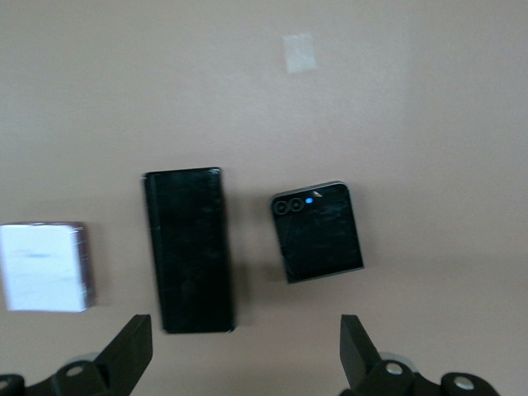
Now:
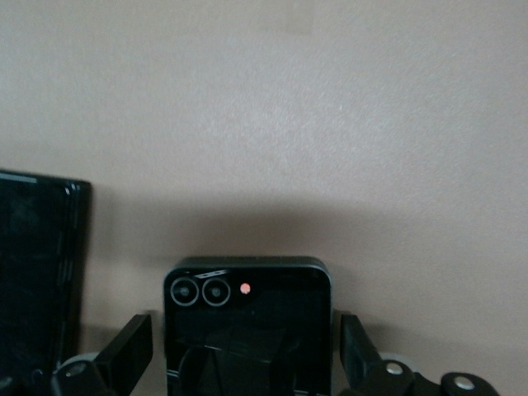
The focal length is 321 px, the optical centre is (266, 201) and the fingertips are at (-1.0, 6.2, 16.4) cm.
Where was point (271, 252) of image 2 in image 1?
[317, 183]
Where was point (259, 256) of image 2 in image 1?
[312, 185]
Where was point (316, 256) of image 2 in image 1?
[339, 179]
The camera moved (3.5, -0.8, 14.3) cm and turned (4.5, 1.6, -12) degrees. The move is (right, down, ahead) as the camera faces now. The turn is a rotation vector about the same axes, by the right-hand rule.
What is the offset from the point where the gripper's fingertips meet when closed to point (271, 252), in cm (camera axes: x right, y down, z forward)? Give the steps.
Match in image 1: (317, 183)
Lens distortion: small
Without the rotation = (317, 183) rotated by (-4.5, -1.6, 12) degrees = (308, 218)
Shift in x = 308 - 271 = 37 px
Pixels from centre = 308 - 266 = 42 px
Depth = (focal length * move right - pixels from centre * move ahead) / shift = (321 * 3.5 - 42 * 14.3) / 37 = (1123.5 - 600.6) / 37 = 522.9 / 37 = 14.1 cm
Right of the camera = (x - centre x) * depth / focal length = (271 - 266) * 14.1 / 321 = 0.2 cm
Down from the camera = (y - centre y) * depth / focal length = (252 - 201) * 14.1 / 321 = 2.2 cm
From the fingertips = (right, down, depth) - fingertips = (0.2, 2.2, 14.1) - (-1.0, 6.2, 16.4) = (1.2, -4.0, -2.3) cm
Between the fingers? no
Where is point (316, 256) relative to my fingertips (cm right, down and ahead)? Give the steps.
Match in image 1: (339, 179)
Lens distortion: small
Without the rotation = (339, 179) rotated by (-4.5, -1.6, 12) degrees = (330, 219)
Shift in y = 219 - 256 = -37 px
Pixels from centre = 219 - 201 = 18 px
Depth = (focal length * move down - pixels from centre * move ahead) / shift = (321 * (-0.8) - 18 * 14.3) / (-37) = (-256.8 - 257.4) / (-37) = -514.2 / (-37) = 13.9 cm
Right of the camera = (x - centre x) * depth / focal length = (316 - 266) * 13.9 / 321 = 2.2 cm
Down from the camera = (y - centre y) * depth / focal length = (256 - 201) * 13.9 / 321 = 2.4 cm
From the fingertips = (right, down, depth) - fingertips = (2.2, 2.4, 13.9) - (-1.0, 6.2, 16.4) = (3.2, -3.8, -2.5) cm
Between the fingers? no
